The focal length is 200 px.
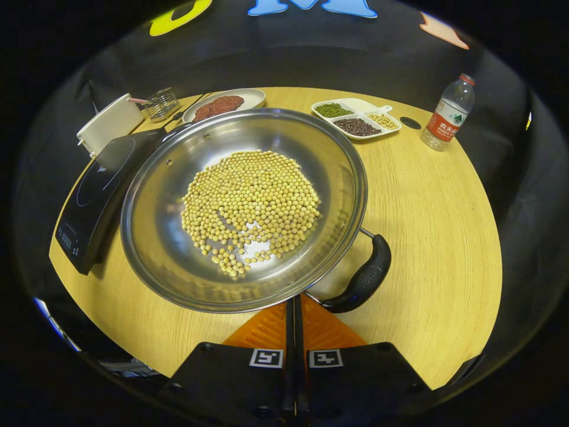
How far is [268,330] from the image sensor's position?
92mm

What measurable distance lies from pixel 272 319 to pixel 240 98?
20.72 inches

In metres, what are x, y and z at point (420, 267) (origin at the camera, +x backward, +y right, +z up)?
(-0.176, 0.161, -0.073)

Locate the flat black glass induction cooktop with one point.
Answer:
(92, 190)

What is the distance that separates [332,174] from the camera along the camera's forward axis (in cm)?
19.8

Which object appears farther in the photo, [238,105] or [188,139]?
[238,105]

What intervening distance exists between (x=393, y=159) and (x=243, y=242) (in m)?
0.276

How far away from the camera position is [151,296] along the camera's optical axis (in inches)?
7.07

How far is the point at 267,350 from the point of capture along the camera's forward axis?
0.067 m

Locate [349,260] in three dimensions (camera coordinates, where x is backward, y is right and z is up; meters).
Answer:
(-0.194, 0.071, -0.058)

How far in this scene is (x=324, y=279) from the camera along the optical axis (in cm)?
18.7

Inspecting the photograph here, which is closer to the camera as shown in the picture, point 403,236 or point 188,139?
point 403,236

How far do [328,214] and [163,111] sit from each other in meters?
0.590

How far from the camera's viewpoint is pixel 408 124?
0.337 meters

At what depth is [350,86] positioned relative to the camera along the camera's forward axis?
0.427 m

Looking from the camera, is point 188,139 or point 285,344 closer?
point 285,344

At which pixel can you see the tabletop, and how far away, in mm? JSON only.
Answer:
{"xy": [435, 237], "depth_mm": 193}

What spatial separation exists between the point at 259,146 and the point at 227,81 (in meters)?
0.484

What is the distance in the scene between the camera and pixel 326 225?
0.606 feet
